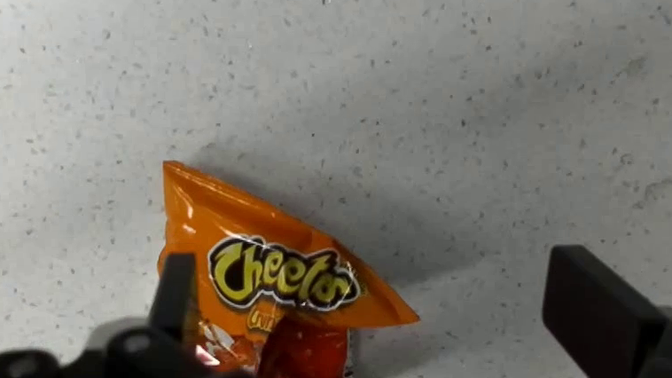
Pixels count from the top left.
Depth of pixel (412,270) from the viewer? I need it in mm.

319 millimetres

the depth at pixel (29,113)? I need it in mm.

268 millimetres

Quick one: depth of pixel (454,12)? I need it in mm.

293 millimetres

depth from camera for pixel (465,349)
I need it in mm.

335 millimetres

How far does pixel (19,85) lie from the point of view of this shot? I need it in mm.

265 millimetres

